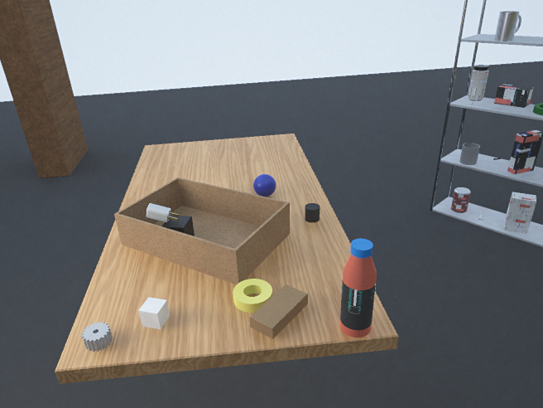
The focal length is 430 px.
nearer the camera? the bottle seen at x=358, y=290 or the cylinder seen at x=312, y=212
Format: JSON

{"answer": "bottle"}

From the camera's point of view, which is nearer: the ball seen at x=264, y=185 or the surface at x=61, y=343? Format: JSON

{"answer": "ball seen at x=264, y=185"}

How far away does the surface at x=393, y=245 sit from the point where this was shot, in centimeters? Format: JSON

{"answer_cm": 196.4}

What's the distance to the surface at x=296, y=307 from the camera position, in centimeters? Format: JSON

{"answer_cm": 69.4}

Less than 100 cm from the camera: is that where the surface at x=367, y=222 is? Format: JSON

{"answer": false}

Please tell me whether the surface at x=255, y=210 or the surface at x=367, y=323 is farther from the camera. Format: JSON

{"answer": "surface at x=255, y=210"}

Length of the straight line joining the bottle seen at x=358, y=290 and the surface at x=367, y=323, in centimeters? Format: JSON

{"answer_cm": 6.8}

